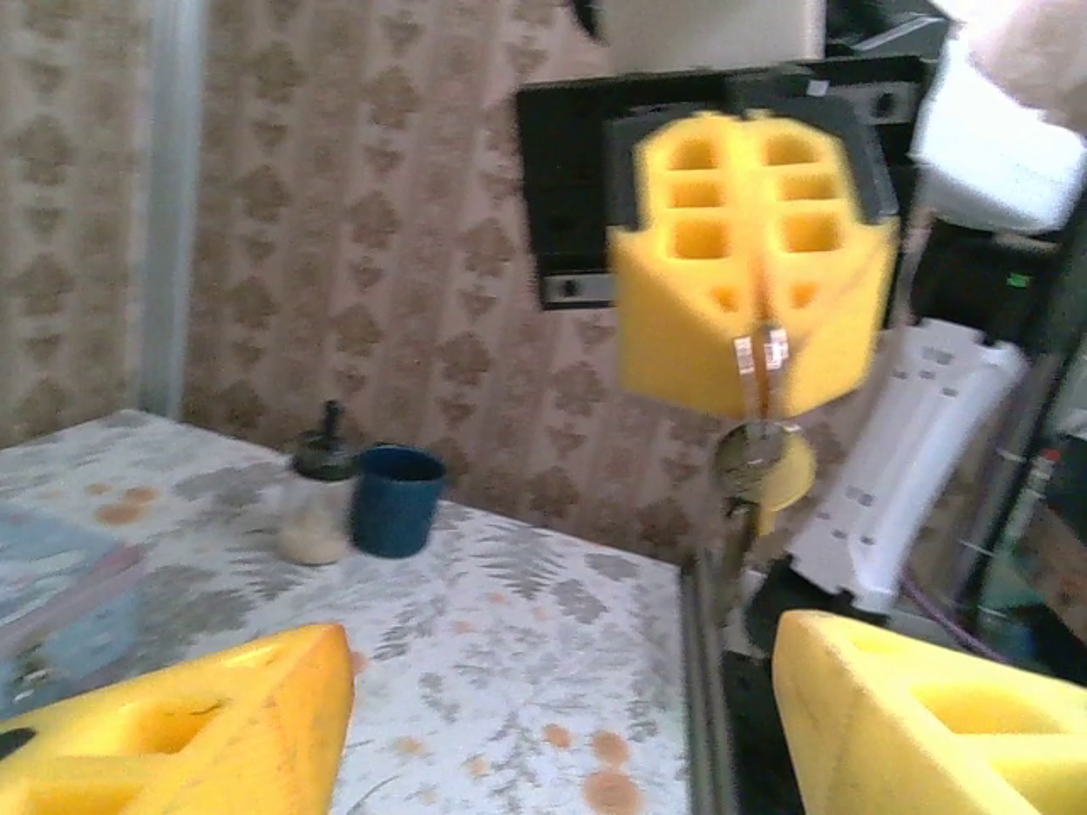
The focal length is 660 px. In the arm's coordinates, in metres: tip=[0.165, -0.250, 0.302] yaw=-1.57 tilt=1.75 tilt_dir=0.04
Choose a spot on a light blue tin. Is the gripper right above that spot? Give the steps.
Light blue tin: at (51, 596)
Going straight down, the gripper lands: below the image
Gap right in the image ≈ -0.264 m
Gap up in the image ≈ 0.258 m
Image right, in the arm's axes = (cos(yaw), sin(yaw)) = (cos(-1.57), sin(-1.57)) = (0.001, -1.000)
Image up, in the arm's axes = (-sin(yaw), cos(yaw)) = (1.000, 0.001)
Move = gap right · image right + gap up · image up = -0.264 · (0.001, -1.000) + 0.258 · (1.000, 0.001) = (0.258, 0.264) m
New position = tip + move = (0.165, -0.250) + (0.258, 0.264) = (0.423, 0.014) m
Distance to move = √(0.258² + 0.264²) = 0.369 m
Lined up (within 0.02 m)? 0.369 ≥ 0.02, so no
